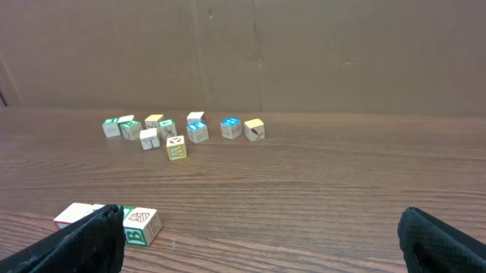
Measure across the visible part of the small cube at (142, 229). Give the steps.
Real size ≈ 4.2 cm
Edges: (142, 208), (142, 245)
Size in pixels = 245 - 208 = 37 px
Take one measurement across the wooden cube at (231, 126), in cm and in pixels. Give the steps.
Real size ≈ 4.2 cm
Edges: (231, 117), (231, 139)
Size in pixels = 139 - 117 = 22 px
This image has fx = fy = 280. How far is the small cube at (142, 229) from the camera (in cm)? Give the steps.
Depth = focal length · real size / size in pixels = 280 · 4.2 / 37 = 31.8 cm
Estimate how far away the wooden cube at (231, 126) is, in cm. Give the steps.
Depth = focal length · real size / size in pixels = 280 · 4.2 / 22 = 53.5 cm
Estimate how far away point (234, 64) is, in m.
0.633
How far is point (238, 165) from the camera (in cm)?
45.8
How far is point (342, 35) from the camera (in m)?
0.552
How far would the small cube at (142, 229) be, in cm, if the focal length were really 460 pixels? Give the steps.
Depth = focal length · real size / size in pixels = 460 · 4.2 / 37 = 52.2 cm
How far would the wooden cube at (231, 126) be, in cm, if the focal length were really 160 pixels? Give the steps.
Depth = focal length · real size / size in pixels = 160 · 4.2 / 22 = 30.5 cm
